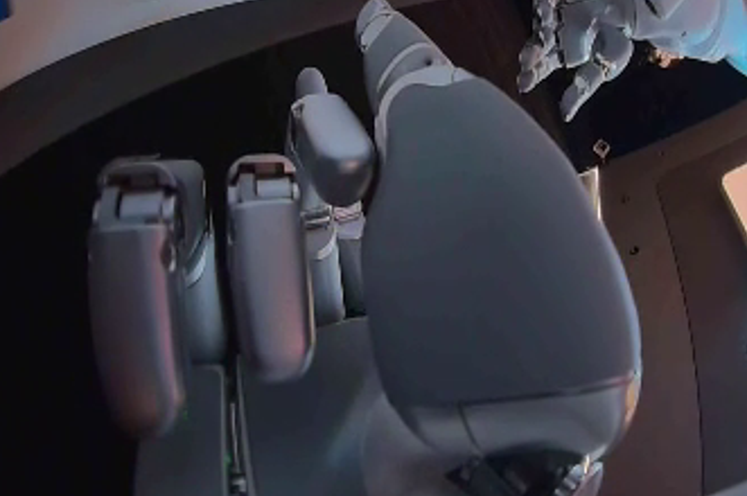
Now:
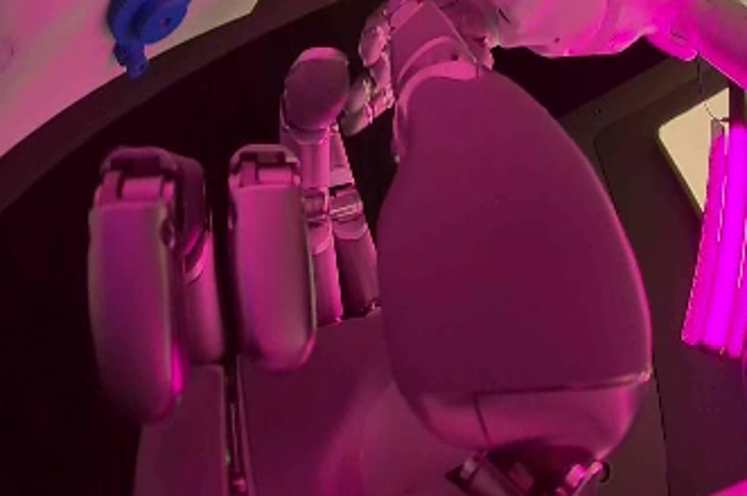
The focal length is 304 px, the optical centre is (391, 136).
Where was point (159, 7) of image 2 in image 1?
out of view
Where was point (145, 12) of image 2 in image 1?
out of view
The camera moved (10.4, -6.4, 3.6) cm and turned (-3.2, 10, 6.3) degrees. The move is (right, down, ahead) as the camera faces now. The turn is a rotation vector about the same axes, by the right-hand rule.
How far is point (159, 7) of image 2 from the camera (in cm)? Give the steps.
Match in image 1: out of view, so can't triangulate
Estimated depth ≈ 14.1 cm
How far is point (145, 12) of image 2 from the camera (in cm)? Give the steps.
Match in image 1: out of view, so can't triangulate
Estimated depth ≈ 13.8 cm
